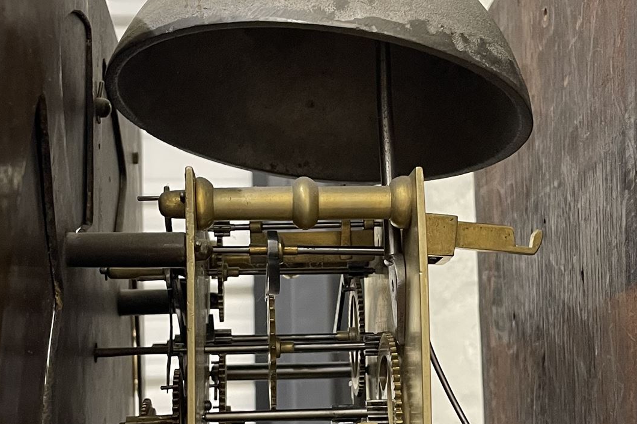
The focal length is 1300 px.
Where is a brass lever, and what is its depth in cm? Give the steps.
Pixel: (473, 238)
Edge pixels: (425, 232), (541, 244)
Size in pixels = √((541 - 425)² + (244 - 232)²) = 117 px
Physical size ≈ 3.2 cm
Depth = focal length · physical size / size in pixels = 1300 · 3.2 / 117 = 35.6 cm
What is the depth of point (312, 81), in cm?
46.2
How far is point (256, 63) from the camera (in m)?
0.45
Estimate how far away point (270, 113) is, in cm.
46.5
